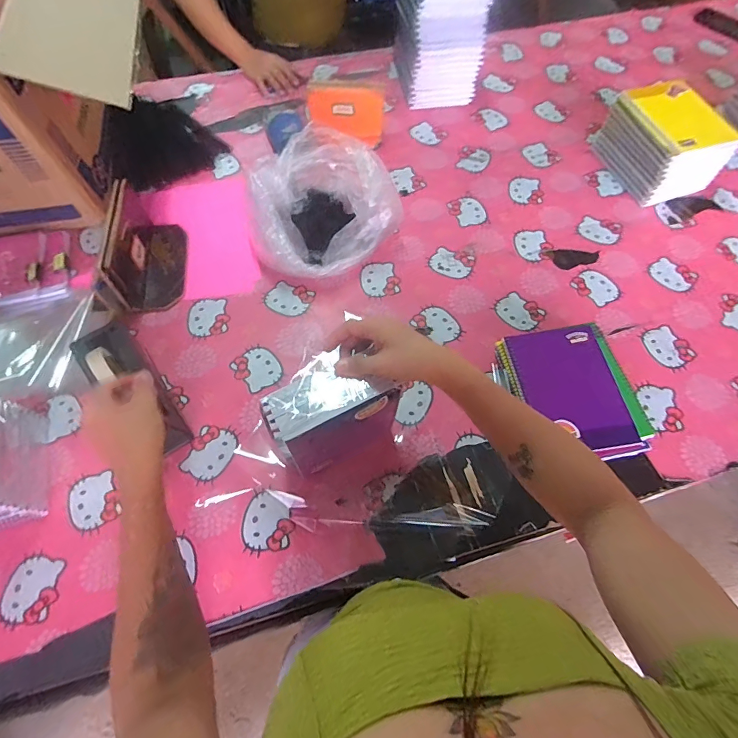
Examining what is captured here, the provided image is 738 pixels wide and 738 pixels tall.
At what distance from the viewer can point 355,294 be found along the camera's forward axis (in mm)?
787

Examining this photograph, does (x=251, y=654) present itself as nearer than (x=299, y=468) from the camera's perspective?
No

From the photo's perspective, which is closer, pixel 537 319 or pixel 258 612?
pixel 258 612

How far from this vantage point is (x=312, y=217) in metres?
0.819

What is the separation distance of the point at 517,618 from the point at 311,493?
14.89 inches

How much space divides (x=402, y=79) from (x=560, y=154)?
1.450ft

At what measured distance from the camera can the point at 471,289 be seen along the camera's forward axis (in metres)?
0.796

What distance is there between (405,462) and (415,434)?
0.049 m

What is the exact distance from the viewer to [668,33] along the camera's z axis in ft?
3.996

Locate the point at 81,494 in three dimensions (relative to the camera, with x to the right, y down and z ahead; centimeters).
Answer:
(-43.3, 18.8, 62.5)

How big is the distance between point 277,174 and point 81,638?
2.541 ft

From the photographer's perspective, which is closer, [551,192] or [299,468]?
[299,468]

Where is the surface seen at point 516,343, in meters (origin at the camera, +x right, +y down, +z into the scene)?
(0.238, -0.041, 0.674)

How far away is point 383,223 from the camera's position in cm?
75.8

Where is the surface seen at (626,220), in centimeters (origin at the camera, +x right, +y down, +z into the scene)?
(54.1, -31.1, 87.5)

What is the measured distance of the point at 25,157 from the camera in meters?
0.697

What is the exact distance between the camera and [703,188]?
91.2 cm

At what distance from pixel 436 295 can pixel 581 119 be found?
693mm

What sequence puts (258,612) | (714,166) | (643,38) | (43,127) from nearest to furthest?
(258,612) < (43,127) < (714,166) < (643,38)

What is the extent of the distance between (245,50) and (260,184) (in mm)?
588

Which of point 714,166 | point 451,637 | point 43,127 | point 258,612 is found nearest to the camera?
point 451,637

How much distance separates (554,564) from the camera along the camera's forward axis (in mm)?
615

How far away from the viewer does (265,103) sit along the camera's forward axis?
1048mm
